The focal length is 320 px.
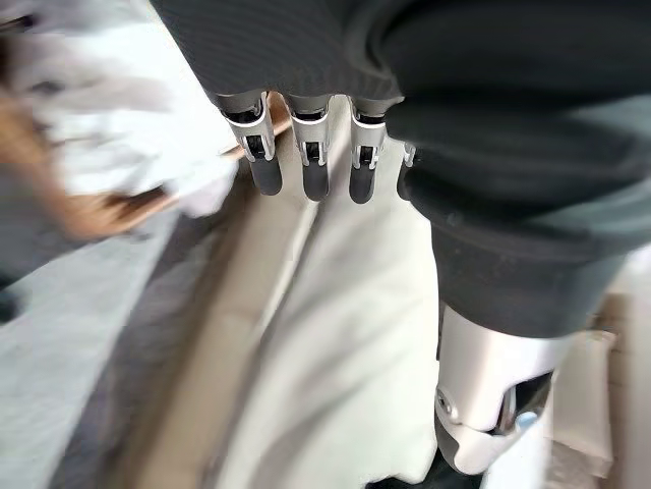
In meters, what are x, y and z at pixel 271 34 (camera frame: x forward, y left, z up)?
(0.064, 0.013, 0.046)

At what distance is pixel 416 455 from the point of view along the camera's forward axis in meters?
0.465

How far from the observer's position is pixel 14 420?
0.460 metres

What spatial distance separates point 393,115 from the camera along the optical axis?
6.2 centimetres

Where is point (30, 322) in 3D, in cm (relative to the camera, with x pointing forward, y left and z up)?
(47.0, 44.7, -8.7)

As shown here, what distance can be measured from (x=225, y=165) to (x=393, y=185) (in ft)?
0.836

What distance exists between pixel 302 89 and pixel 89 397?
0.652 m

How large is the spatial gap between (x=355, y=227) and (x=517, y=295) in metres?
0.450

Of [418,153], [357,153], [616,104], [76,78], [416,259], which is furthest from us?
[416,259]

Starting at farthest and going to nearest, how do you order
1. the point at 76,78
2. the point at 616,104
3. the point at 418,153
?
the point at 76,78, the point at 418,153, the point at 616,104

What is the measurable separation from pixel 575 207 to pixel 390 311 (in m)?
0.415

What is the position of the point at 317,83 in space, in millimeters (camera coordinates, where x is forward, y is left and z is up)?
(74, 4, 42)

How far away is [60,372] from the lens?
0.499m

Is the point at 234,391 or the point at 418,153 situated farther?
the point at 234,391

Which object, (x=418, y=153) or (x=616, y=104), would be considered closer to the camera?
(x=616, y=104)

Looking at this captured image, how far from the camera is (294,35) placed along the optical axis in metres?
0.062

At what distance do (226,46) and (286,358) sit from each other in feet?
1.389

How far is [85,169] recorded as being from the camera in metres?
0.372

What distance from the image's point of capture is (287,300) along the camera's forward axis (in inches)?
19.73

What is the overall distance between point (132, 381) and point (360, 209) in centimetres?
50.2

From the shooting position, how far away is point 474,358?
7.4 centimetres

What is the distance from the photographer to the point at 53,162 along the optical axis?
0.348 meters

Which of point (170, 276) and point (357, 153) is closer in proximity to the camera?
point (357, 153)
